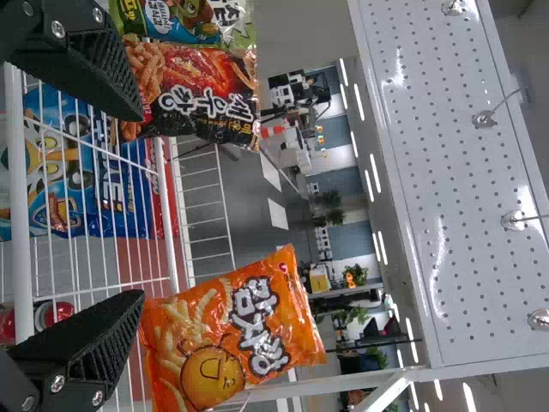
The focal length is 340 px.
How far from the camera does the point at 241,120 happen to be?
1.665 ft

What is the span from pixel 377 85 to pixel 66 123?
18.39 inches

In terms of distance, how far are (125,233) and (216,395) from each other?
0.264 metres

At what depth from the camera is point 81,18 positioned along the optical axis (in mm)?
102

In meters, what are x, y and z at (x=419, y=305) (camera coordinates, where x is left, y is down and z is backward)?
(-0.191, 0.139, -0.458)

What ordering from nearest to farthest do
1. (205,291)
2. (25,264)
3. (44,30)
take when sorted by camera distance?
(44,30), (25,264), (205,291)

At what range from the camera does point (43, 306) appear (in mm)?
487

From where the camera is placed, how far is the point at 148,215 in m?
0.564

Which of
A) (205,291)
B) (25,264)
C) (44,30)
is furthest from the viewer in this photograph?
(205,291)

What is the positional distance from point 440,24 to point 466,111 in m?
0.150

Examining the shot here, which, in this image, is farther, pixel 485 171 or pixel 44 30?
pixel 485 171

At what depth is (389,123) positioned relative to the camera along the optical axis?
49.6cm

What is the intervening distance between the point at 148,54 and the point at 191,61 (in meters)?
0.060

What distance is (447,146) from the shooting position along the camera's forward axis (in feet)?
1.582

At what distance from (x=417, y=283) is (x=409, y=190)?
0.130 metres

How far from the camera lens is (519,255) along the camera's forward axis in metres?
0.449

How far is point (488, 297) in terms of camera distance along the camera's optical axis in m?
0.447

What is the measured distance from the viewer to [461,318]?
1.471 ft

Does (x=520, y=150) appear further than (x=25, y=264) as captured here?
Yes

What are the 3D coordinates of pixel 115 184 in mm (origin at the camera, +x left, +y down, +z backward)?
(246, -29, -509)

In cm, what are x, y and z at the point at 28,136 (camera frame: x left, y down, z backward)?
(36.3, -9.9, -48.7)

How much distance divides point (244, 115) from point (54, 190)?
29.3 cm

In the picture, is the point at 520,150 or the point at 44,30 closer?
the point at 44,30
